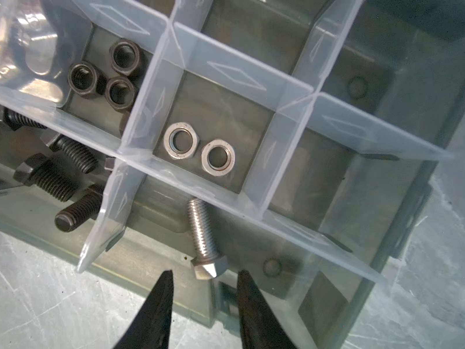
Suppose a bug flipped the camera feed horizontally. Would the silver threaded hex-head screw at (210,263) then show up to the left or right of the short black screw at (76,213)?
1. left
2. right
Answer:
1.
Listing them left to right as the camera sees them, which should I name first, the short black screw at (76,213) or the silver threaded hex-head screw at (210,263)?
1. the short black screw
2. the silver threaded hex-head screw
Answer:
1.
